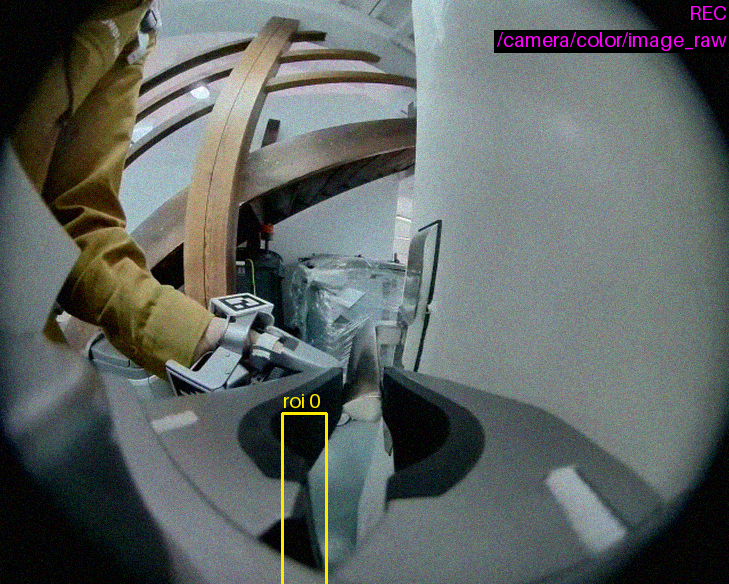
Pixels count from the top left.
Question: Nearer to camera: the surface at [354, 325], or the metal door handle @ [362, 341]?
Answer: metal door handle @ [362, 341]

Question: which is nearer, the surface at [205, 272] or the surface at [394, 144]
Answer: surface at [205, 272]

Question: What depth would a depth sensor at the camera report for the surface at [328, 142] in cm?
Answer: 64.1

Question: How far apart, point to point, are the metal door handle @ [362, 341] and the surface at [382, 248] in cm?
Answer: 231.1

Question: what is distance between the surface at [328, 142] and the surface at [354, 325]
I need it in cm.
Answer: 90.6

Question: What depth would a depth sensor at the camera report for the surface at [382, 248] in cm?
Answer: 235.0

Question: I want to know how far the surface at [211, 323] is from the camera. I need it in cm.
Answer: 15.1

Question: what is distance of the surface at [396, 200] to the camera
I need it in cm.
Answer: 228.1

